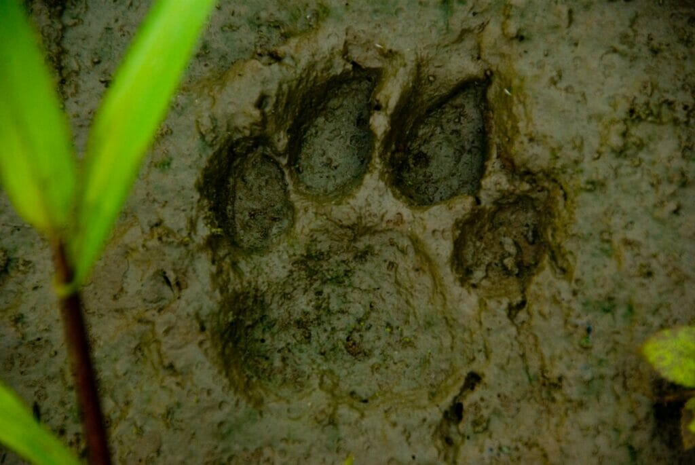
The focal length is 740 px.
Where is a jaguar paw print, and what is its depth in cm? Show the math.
Position in the image: (357, 238)
Edges: (305, 397), (415, 75)
Apparent size = √((415 - 305)² + (397 - 75)²) = 340 px
Physical size ≈ 10.2 cm
Depth = focal length × physical size / apparent size = 740 × 10.2 / 340 = 22.2 cm
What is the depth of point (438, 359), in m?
0.219
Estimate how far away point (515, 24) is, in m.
0.219
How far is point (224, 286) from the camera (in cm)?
21.8
